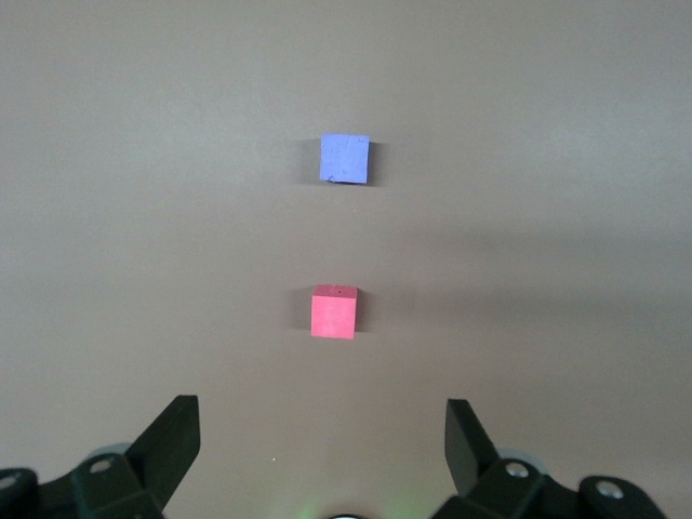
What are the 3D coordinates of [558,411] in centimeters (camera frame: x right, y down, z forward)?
(32.8, 23.1, 65.3)

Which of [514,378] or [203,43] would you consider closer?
[203,43]

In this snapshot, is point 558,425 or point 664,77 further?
point 558,425

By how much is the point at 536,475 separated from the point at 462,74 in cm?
56.5

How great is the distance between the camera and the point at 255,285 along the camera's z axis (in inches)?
24.99

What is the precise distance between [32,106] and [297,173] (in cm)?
39.3

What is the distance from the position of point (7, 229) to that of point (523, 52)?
0.79m

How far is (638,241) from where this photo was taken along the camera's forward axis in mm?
597

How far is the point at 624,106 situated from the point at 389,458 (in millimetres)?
626

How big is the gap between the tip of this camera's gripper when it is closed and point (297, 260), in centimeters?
47.0

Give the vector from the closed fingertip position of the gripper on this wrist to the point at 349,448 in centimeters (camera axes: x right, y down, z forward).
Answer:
(1.1, 23.8, 51.7)

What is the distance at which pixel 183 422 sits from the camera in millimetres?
136

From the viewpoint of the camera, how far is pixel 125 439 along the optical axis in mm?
696

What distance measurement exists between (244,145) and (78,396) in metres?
0.50

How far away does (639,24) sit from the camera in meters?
0.54

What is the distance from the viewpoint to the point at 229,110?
0.59 meters

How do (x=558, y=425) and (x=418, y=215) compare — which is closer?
(x=418, y=215)

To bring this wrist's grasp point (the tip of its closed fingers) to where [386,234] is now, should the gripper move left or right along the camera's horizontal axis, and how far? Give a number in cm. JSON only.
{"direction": "right", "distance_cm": 6.4}

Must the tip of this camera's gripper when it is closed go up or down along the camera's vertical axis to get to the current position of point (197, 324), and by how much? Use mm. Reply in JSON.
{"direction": "down", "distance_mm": 32}

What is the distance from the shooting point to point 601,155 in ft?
1.89

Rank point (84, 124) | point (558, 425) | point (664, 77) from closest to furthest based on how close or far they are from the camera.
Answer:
1. point (664, 77)
2. point (84, 124)
3. point (558, 425)

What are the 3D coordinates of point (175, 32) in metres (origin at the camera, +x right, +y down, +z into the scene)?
(-0.238, -0.317, 0.570)

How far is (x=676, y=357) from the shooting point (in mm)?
627

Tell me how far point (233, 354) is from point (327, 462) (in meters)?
0.24

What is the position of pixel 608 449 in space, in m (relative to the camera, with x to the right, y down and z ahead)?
(0.412, 0.295, 0.661)

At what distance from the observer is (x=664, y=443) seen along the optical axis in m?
0.66

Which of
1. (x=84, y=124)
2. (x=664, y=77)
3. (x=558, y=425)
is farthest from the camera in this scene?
(x=558, y=425)
